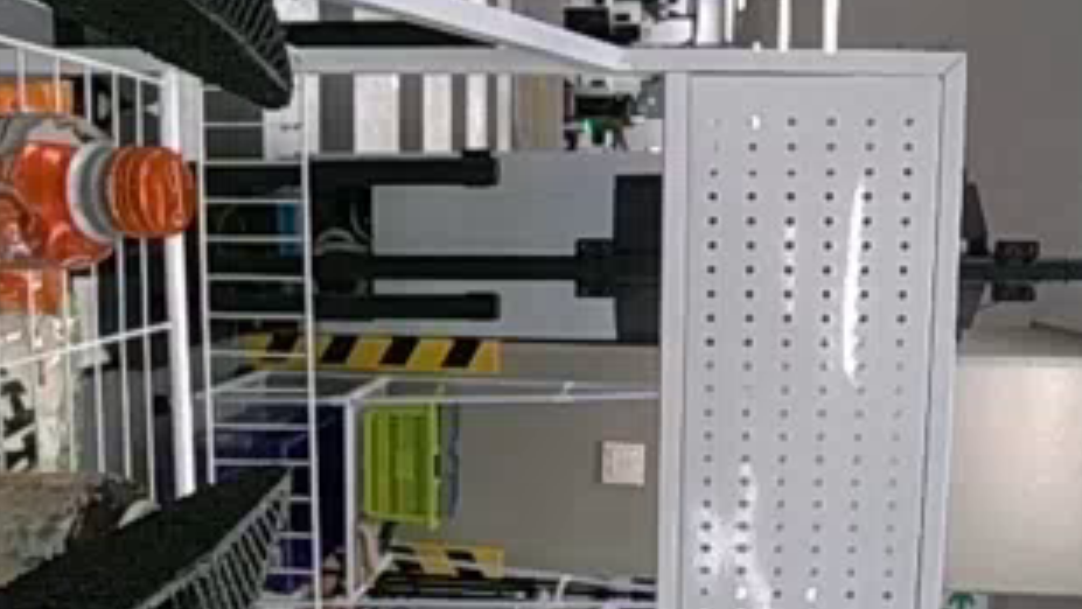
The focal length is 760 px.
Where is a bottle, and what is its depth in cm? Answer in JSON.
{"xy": [61, 190], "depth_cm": 28.6}
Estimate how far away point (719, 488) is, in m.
0.512
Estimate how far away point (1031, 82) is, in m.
2.883
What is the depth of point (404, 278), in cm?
145.7
